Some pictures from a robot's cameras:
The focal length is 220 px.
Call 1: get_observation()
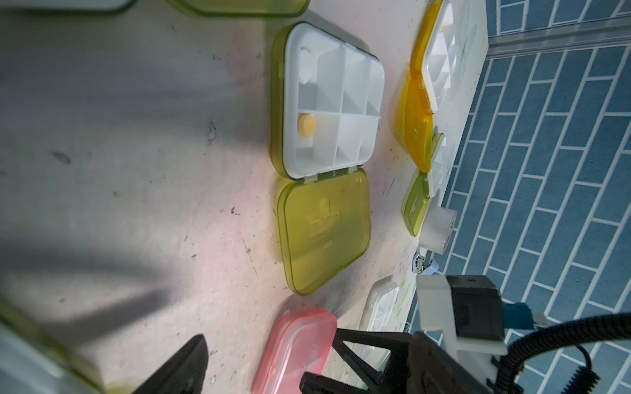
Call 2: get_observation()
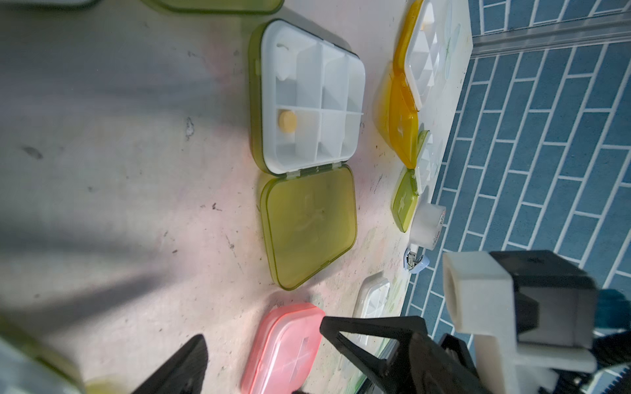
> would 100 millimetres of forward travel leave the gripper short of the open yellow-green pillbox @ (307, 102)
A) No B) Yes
A) No
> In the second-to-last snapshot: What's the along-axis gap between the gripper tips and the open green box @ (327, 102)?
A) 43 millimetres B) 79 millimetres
B) 79 millimetres
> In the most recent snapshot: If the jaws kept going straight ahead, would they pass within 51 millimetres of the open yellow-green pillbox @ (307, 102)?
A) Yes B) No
B) No
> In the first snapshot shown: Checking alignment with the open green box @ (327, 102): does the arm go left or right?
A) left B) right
B) right
